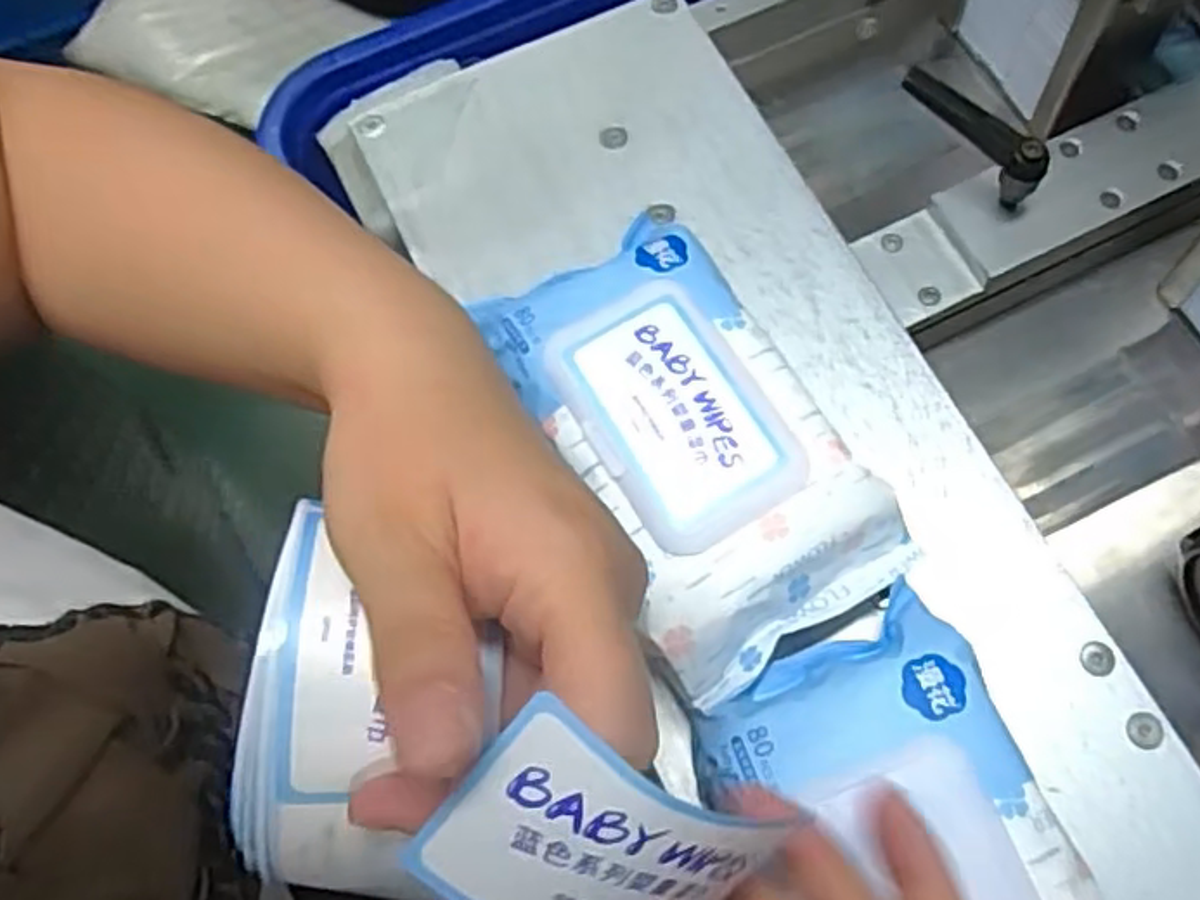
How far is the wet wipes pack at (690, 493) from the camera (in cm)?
37.6
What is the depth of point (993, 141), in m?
0.427
